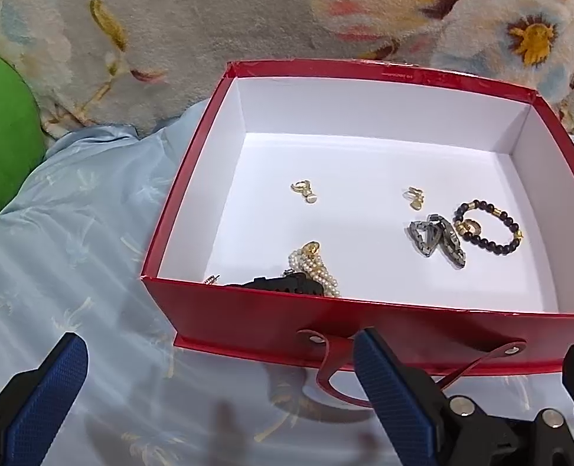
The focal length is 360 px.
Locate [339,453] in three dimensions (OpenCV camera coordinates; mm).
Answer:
(38, 132, 190)

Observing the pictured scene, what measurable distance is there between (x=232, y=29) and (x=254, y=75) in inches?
2.47

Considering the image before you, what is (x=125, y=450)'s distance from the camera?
17.7cm

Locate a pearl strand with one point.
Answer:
(313, 267)

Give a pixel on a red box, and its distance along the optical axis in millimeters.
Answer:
[389,320], 174 millimeters

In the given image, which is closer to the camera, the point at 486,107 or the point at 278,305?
the point at 278,305

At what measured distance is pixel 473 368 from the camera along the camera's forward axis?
225mm

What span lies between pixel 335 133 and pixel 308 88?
0.197 feet

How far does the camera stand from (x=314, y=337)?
0.199m

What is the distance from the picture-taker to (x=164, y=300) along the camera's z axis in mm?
194

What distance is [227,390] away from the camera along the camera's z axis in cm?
22.0

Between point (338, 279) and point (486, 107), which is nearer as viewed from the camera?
point (338, 279)

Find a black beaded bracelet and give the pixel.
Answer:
[491,225]

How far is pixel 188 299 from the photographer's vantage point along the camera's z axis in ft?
0.615

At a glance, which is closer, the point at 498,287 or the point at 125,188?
the point at 498,287

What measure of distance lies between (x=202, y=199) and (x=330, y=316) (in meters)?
0.140

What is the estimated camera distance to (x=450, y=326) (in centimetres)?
17.3

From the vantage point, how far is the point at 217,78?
1.261ft

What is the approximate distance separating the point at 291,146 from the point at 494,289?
0.240 metres

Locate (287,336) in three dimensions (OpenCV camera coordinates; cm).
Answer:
(0.2, 6.0, 20.7)
